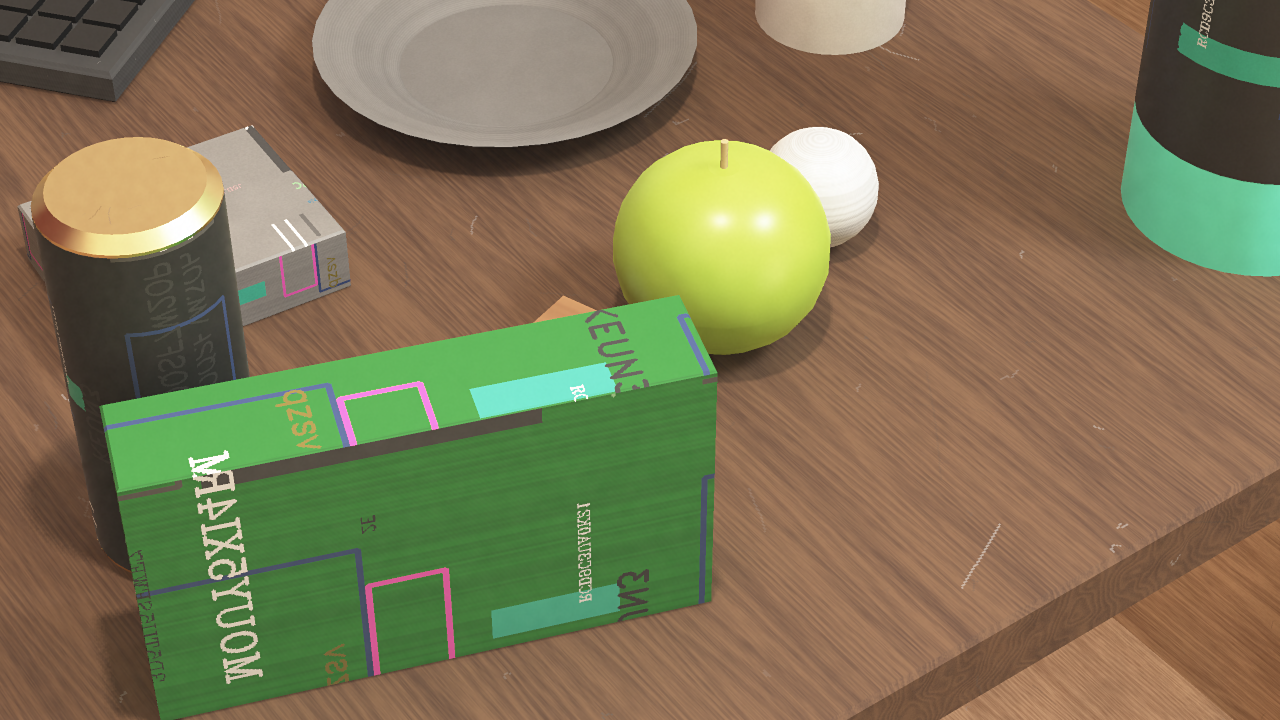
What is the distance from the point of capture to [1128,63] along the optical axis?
0.97 metres

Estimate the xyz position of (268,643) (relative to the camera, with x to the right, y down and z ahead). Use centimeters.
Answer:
(-10.6, 8.1, 70.5)

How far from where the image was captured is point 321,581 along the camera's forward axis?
2.281 feet

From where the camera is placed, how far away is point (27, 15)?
0.97 meters

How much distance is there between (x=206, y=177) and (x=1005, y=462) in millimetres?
275

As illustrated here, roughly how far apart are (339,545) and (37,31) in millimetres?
353

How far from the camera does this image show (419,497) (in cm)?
68.6

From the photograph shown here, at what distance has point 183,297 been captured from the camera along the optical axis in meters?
0.69

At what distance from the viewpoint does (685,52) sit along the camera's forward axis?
942 mm

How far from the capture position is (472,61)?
96.1 centimetres

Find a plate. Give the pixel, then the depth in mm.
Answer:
[503,64], 960 mm

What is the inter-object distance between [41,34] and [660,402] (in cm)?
37.9

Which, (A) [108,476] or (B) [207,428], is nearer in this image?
(B) [207,428]

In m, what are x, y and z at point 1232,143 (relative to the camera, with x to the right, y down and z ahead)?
(0.200, -0.073, 0.836)

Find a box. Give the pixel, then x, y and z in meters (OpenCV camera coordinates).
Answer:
(417, 503), at (-0.062, 0.040, 0.687)

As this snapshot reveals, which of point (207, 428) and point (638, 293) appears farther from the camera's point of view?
point (638, 293)

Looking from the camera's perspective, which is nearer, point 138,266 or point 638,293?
point 138,266

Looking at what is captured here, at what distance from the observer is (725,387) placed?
0.82 m

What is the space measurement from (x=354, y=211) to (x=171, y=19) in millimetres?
143
